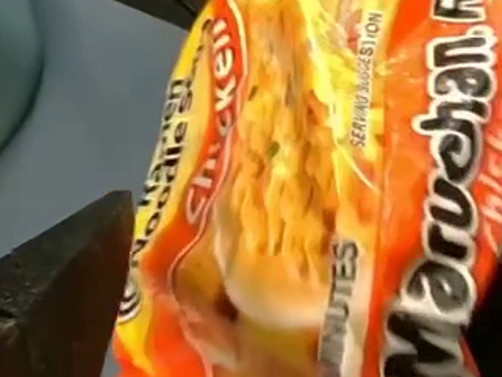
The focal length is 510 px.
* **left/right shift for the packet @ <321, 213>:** 0.2 inches right.
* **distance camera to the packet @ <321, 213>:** 3.3 inches.
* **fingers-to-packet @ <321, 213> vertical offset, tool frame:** 0.5 inches up.
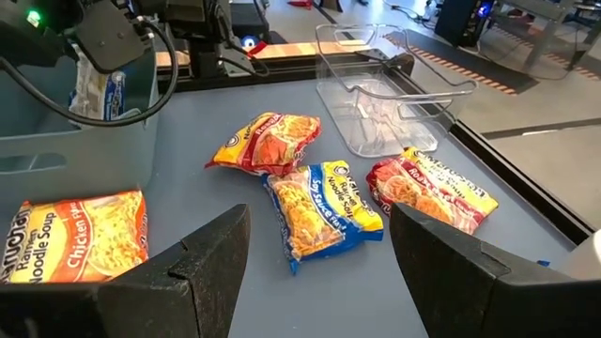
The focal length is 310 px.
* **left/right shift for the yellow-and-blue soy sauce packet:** 0.8 inches right.
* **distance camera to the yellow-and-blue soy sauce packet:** 12.3 inches.
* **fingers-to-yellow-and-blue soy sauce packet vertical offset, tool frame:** 4.1 inches down.
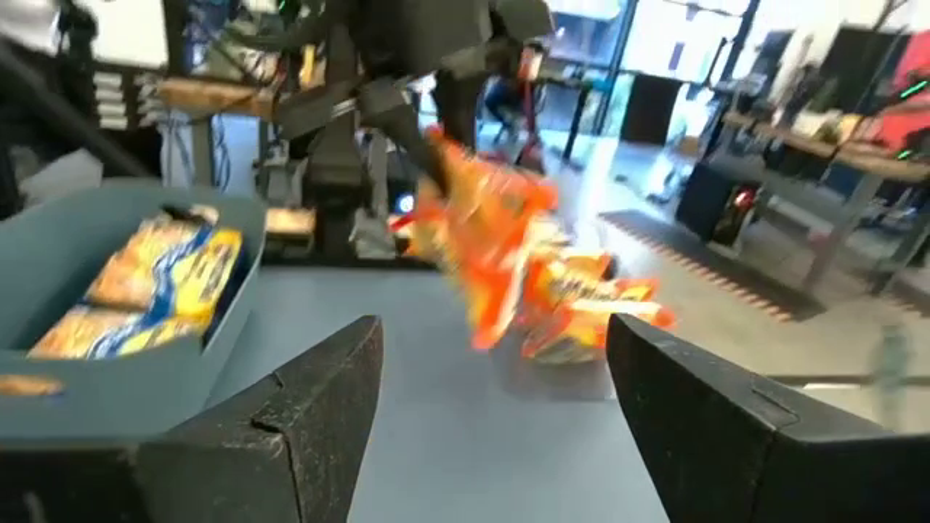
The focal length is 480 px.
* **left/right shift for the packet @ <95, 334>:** 11.5 inches left.
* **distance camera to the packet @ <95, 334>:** 14.1 inches.
